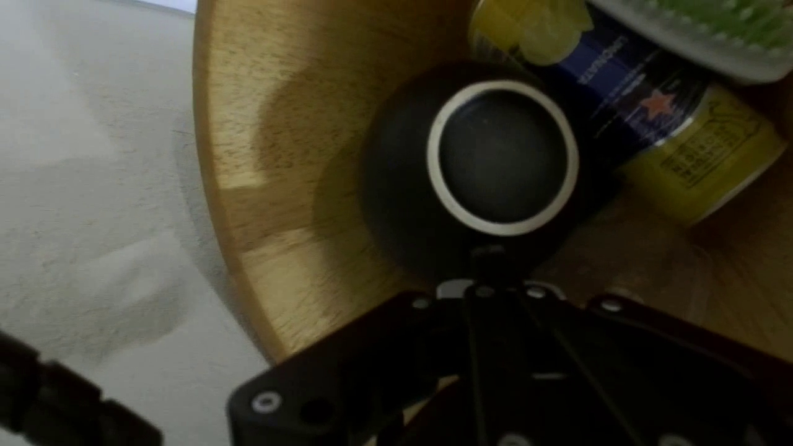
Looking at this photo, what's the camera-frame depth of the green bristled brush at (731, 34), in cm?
17.1 cm
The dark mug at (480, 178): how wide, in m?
0.090 m
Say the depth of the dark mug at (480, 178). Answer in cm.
17.1 cm
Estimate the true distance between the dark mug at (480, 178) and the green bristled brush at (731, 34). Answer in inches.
4.3 in
